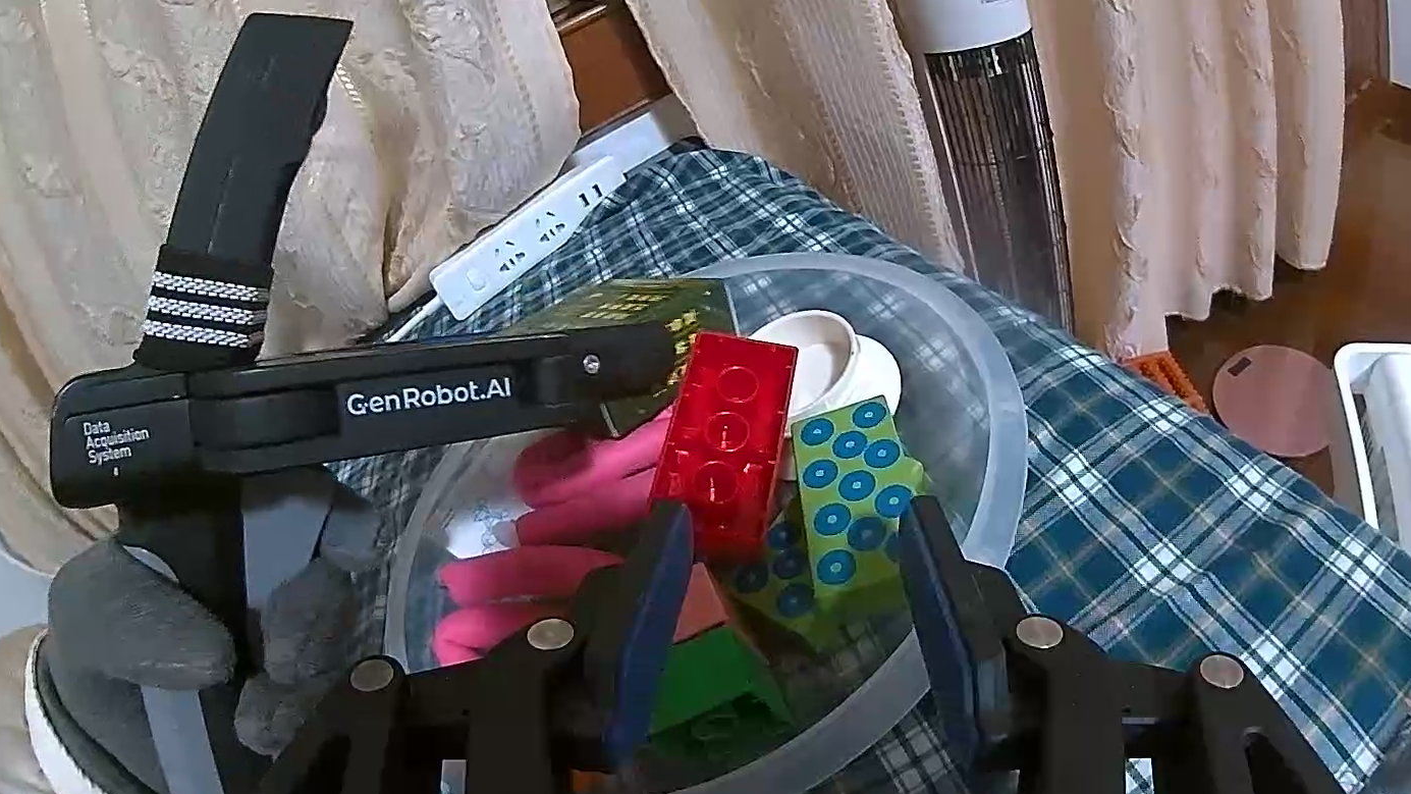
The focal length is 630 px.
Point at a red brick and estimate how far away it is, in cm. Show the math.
Pixel: (729, 439)
Edge pixels: (664, 437), (780, 460)
Size in pixels = sqrt((780 - 664)**2 + (460 - 437)**2) = 118 px
True size ~ 3.2 cm
Distance = focal length * true size / size in pixels = 630 * 3.2 / 118 = 17.1 cm
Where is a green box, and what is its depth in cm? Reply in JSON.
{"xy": [633, 307], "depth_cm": 20.4}
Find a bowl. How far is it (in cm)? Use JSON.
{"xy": [998, 439], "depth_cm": 15.0}
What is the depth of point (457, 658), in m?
0.162
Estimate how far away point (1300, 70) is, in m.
0.768
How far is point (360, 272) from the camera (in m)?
0.458
